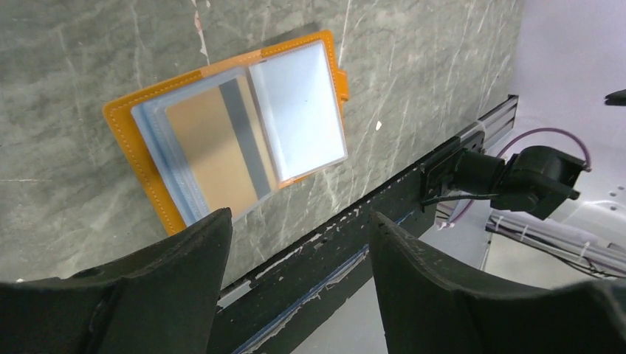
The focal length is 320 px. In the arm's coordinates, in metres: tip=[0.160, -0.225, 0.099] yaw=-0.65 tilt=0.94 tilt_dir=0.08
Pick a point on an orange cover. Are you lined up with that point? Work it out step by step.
Orange cover: pixel (116, 110)
Going straight down, the gripper lands at: (216, 179)
Offset right in the image ≈ -0.048 m
Offset up in the image ≈ 0.045 m
Image right, in the arm's axes = (cos(yaw), sin(yaw)) = (cos(-0.65), sin(-0.65)) = (0.796, -0.605)
Image up, in the arm's axes = (-sin(yaw), cos(yaw)) = (0.605, 0.796)
Move = offset right × image right + offset up × image up = -0.048 × (0.796, -0.605) + 0.045 × (0.605, 0.796) = (-0.011, 0.065) m
Goal = tip + move = (0.160, -0.225) + (-0.011, 0.065) = (0.149, -0.160) m
Distance to move = √((-0.011)² + 0.065²) = 0.066 m
Lined up (within 0.02 m)? 0.066 ≥ 0.02, so no
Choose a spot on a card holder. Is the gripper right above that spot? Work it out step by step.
Card holder: pixel (226, 132)
Going straight down, the gripper lands at: (216, 179)
Offset right in the image ≈ 0.009 m
Offset up in the image ≈ 0.028 m
Image right, in the arm's axes = (cos(yaw), sin(yaw)) = (cos(-0.65), sin(-0.65)) = (0.796, -0.605)
Image up, in the arm's axes = (-sin(yaw), cos(yaw)) = (0.605, 0.796)
Move = offset right × image right + offset up × image up = 0.009 × (0.796, -0.605) + 0.028 × (0.605, 0.796) = (0.024, 0.017) m
Goal = tip + move = (0.160, -0.225) + (0.024, 0.017) = (0.184, -0.208) m
Distance to move = √(0.024² + 0.017²) = 0.029 m
Lined up (within 0.02 m)? 0.029 ≥ 0.02, so no
